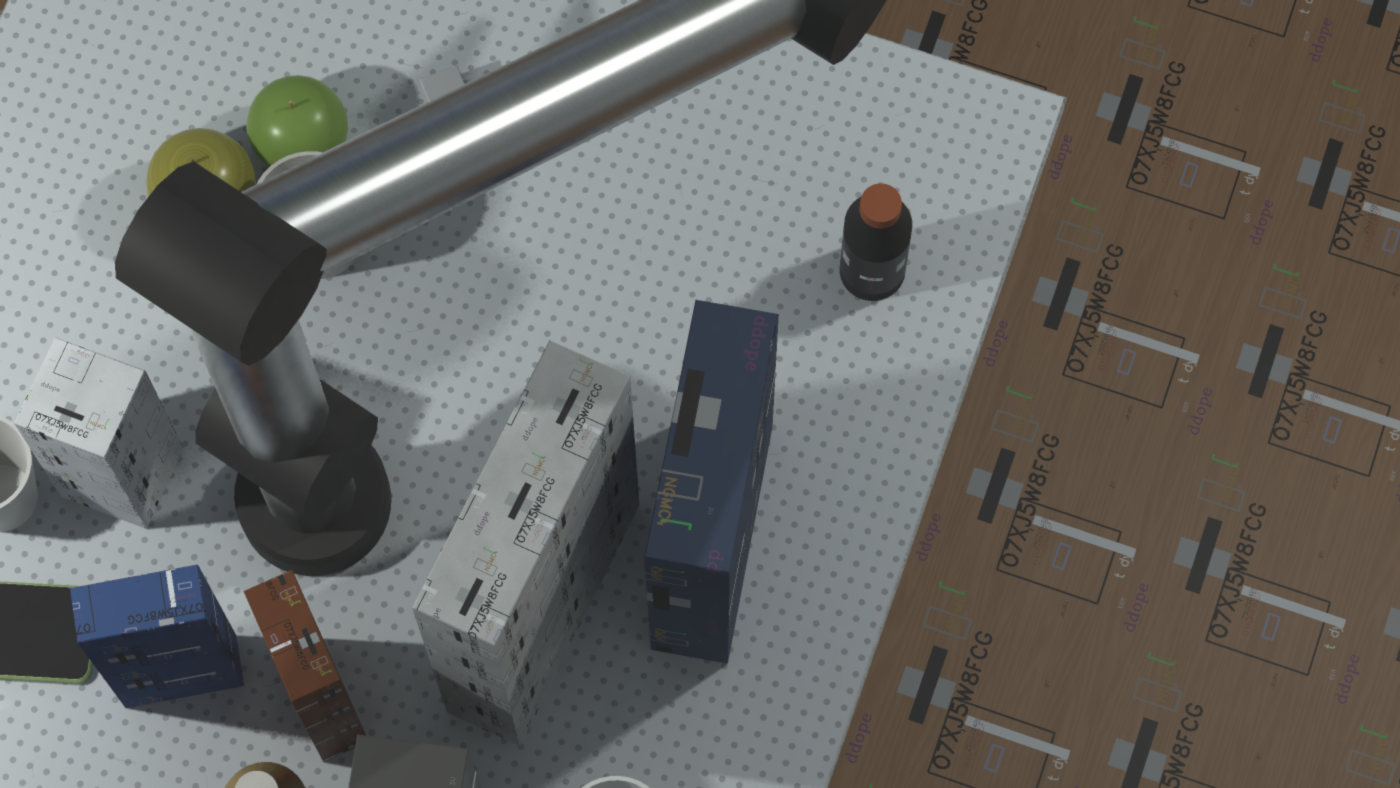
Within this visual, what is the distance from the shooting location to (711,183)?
2582mm

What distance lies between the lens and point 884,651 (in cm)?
323.5

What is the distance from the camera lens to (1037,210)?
3.377 metres

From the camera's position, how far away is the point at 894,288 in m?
2.541

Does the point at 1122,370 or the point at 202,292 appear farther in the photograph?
the point at 1122,370

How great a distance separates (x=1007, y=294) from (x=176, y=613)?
1.285 meters

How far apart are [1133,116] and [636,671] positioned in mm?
1169

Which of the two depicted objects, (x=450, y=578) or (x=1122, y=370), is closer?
(x=450, y=578)

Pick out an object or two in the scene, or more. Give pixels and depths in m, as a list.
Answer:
- box (157, 636): 2.291 m

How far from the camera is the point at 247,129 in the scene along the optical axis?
8.366ft

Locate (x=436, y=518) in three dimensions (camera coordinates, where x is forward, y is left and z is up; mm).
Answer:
(2499, 195, -92)

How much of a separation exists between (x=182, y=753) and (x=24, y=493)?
22.0 cm

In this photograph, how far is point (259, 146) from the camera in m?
2.538

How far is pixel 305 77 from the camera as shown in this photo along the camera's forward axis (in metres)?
2.549

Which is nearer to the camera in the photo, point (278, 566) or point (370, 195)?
point (370, 195)

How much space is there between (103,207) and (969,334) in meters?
0.668

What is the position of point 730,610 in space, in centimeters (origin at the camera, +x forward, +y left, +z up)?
(234.2, -2.1, -15.1)

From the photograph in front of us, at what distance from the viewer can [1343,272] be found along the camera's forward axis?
11.008ft
